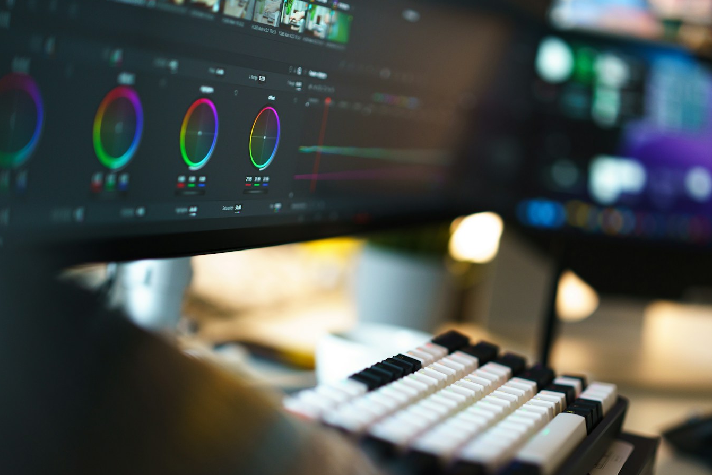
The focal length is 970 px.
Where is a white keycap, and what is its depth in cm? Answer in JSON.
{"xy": [554, 443], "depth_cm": 51.6}
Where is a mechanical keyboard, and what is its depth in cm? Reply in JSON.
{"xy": [476, 425], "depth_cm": 50.8}
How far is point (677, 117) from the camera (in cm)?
107.0
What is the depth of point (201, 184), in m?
0.565
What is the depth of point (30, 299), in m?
0.500
